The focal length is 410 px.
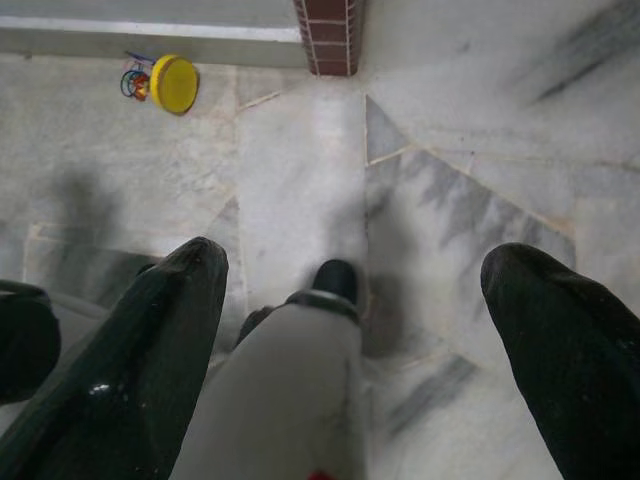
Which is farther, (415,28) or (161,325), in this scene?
(415,28)

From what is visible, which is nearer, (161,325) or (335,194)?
(161,325)

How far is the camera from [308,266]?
0.647m

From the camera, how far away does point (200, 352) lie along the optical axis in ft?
0.276

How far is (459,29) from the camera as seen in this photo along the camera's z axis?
63.2cm

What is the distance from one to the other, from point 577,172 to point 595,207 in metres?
0.059

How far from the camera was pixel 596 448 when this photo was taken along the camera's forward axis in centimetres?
6.4

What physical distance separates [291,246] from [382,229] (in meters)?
0.146

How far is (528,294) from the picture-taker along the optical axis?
0.269 ft

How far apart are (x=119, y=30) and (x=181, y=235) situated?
12.55 inches

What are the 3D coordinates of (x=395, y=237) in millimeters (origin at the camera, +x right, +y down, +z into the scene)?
(116, 0, 637)

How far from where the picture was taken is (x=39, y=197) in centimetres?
69.8

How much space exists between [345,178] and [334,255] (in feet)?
0.404

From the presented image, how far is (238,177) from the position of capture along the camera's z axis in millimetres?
661

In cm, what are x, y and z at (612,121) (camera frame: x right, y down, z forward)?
(44.3, -17.6, 61.6)

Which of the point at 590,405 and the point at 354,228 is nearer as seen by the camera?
the point at 590,405

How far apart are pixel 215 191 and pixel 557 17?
1.966ft

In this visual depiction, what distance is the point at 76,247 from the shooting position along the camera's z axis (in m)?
0.688

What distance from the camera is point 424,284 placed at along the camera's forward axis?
0.631 m

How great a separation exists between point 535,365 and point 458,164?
59.4 cm

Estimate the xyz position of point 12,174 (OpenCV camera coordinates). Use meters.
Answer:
(-0.536, -0.110, 0.704)
